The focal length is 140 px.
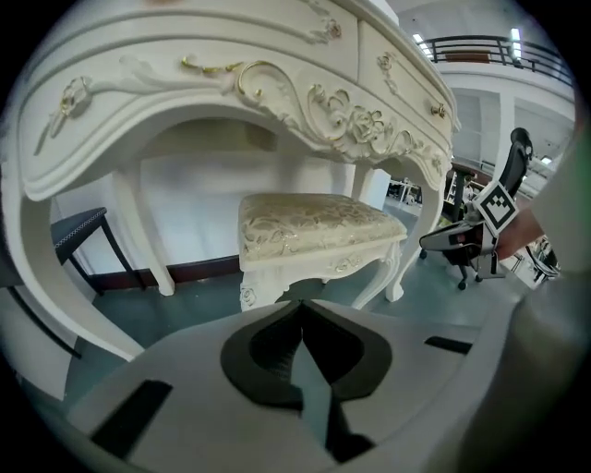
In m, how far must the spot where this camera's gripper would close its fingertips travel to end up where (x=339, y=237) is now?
0.119

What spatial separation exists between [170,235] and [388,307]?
37.56 inches

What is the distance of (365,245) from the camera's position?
23.0cm

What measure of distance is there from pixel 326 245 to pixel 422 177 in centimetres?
26.0

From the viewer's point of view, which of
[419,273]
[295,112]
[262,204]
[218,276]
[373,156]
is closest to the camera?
[295,112]

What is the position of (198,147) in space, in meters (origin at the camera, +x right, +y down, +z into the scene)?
(-0.284, -0.245, 0.308)

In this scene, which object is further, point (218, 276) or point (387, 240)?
point (218, 276)

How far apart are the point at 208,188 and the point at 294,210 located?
383mm

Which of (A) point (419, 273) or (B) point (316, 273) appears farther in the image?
(A) point (419, 273)

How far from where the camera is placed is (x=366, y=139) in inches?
5.20

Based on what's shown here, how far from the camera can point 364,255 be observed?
0.248 meters

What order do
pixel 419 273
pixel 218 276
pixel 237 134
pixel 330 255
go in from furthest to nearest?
pixel 419 273 → pixel 218 276 → pixel 237 134 → pixel 330 255

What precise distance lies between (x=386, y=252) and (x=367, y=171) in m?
0.437

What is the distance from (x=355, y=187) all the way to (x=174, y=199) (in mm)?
763

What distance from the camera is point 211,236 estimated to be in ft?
1.658

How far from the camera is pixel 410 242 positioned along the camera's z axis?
1.436 ft

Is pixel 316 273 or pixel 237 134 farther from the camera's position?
pixel 237 134

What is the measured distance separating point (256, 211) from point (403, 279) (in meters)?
0.873

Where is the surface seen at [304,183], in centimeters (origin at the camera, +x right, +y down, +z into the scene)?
(2.6, -22.2, 59.5)

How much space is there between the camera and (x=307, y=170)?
1.881 ft

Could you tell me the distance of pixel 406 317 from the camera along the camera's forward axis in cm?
46.6

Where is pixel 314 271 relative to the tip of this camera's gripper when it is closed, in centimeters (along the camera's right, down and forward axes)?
(1.7, 0.5, 10.1)

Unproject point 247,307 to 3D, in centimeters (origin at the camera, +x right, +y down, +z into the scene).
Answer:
(-7.5, 11.0, 18.7)

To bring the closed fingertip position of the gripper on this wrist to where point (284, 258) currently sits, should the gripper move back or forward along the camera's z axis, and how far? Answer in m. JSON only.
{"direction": "forward", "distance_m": 0.066}

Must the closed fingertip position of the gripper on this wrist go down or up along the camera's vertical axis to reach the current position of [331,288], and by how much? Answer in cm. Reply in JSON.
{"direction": "down", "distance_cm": 20.5}

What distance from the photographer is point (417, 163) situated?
0.646ft

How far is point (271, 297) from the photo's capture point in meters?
0.196
